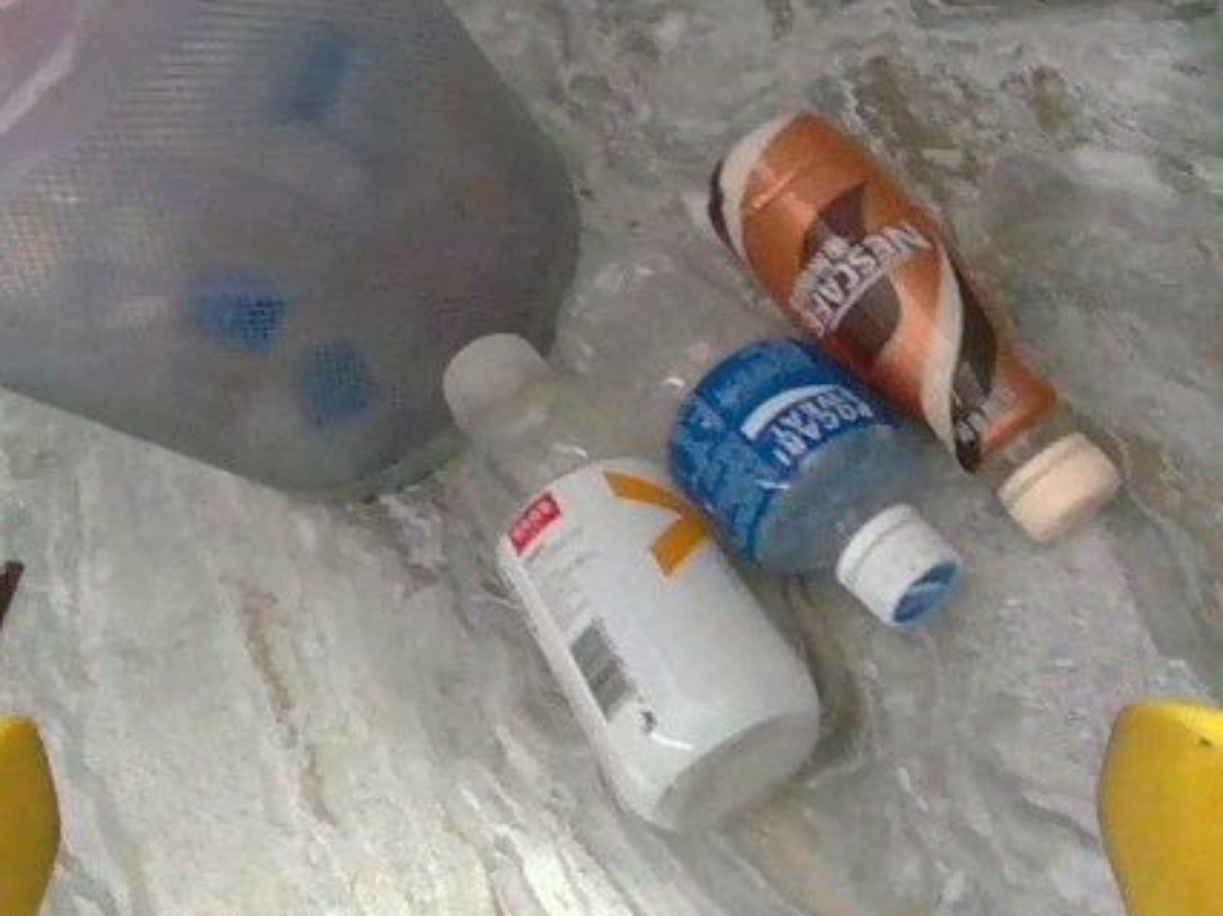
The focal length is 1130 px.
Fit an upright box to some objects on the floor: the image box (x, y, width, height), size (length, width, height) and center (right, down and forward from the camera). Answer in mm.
1. white plastic bottle: [445, 333, 376, 497]; [192, 62, 69]; [-1, 27, 388] mm
2. brown Nescafe bottle: [709, 112, 411, 431]; [153, 54, 66]; [98, -41, 365] mm

